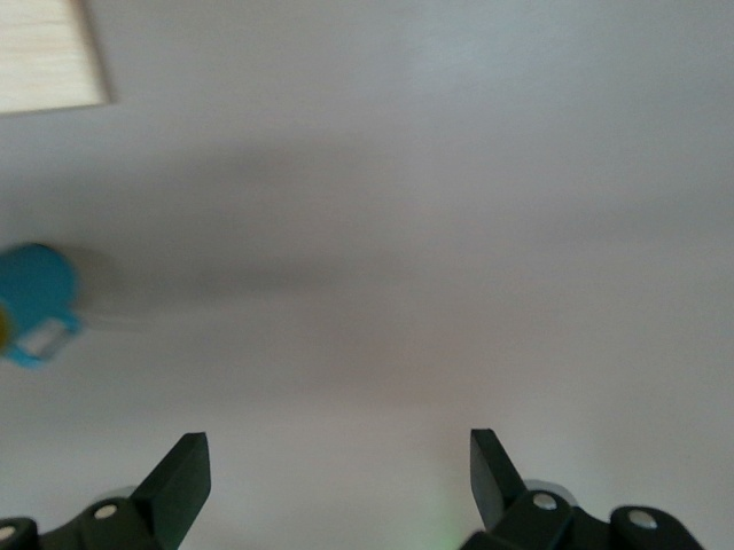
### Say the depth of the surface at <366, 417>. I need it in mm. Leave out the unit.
527

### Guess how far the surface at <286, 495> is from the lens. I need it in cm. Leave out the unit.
57

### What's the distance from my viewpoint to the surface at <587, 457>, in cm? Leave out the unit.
55

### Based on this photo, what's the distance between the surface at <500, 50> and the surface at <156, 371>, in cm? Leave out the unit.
48

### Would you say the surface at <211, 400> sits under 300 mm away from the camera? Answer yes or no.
No

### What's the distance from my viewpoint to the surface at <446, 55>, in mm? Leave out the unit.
385

